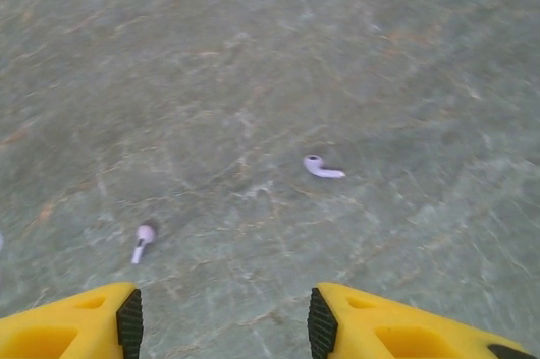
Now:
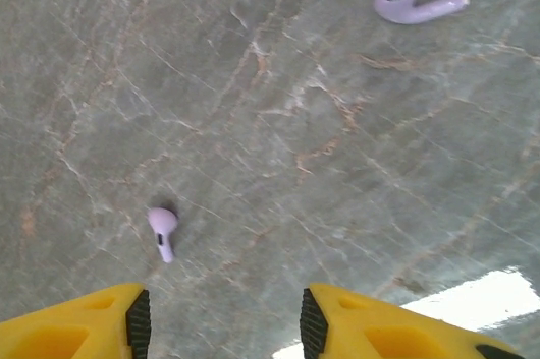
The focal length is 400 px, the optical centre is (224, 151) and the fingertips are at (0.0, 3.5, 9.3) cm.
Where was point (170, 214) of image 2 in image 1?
[152, 232]
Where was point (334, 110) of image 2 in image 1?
[269, 205]
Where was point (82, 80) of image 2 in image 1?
[137, 141]
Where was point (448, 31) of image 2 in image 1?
[333, 186]
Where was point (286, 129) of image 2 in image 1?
[241, 206]
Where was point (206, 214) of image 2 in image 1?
[173, 240]
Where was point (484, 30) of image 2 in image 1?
[347, 191]
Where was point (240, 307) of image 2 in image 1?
[166, 310]
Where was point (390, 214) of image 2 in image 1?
[279, 271]
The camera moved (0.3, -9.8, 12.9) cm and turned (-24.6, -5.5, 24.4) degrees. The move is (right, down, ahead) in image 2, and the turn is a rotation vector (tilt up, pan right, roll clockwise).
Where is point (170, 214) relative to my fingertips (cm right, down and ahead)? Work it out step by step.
Same point in image 1: (152, 232)
Lens distortion: small
With the camera's turn undone = (152, 232) rotated by (24.6, 5.5, -24.4) degrees = (194, 77)
Disparity in y = 77 - 214 = -137 px
Pixels from centre = 77 - 151 = -74 px
Depth = (focal length * move down - pixels from centre * move ahead) / disparity = (400 * (-9.8) - (-74) * 12.9) / (-137) = (-3920 - (-954.6)) / (-137) = -2965.4 / (-137) = 21.6 cm
Right of the camera = (x - centre x) * depth / focal length = (170 - 224) * 21.6 / 400 = -2.9 cm
Down from the camera = (y - centre y) * depth / focal length = (214 - 151) * 21.6 / 400 = 3.4 cm
Offset = (right, down, depth) - fingertips = (-2.9, 3.4, 21.6) - (0.0, 3.5, 9.3) = (-2.9, -0.1, 12.3) cm
If I closed now, would that point be between the fingertips? no
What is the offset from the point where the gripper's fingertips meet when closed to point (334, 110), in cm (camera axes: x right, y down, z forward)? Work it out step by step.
Same point in image 1: (269, 205)
Lens distortion: small
With the camera's turn undone = (269, 205) rotated by (24.6, 5.5, -24.4) degrees = (292, 0)
Disparity in y = 0 - 110 = -110 px
Pixels from centre = 0 - 151 = -151 px
Depth = (focal length * move down - pixels from centre * move ahead) / disparity = (400 * (-9.8) - (-151) * 12.9) / (-110) = (-3920 - (-1947.9)) / (-110) = -1972.1 / (-110) = 17.9 cm
Right of the camera = (x - centre x) * depth / focal length = (334 - 224) * 17.9 / 400 = 4.9 cm
Down from the camera = (y - centre y) * depth / focal length = (110 - 151) * 17.9 / 400 = -1.8 cm
Offset = (right, down, depth) - fingertips = (4.9, -1.8, 17.9) - (0.0, 3.5, 9.3) = (4.9, -5.3, 8.6) cm
If I closed now, would that point be between the fingertips? no
